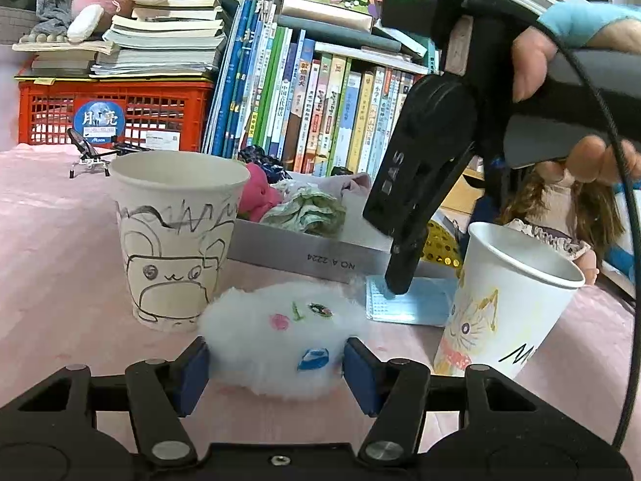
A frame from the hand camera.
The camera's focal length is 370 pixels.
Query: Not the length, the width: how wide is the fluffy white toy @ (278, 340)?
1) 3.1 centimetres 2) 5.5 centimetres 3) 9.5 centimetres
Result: 2) 5.5 centimetres
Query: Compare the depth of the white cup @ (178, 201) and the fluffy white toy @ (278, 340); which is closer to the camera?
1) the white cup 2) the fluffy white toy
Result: 2) the fluffy white toy
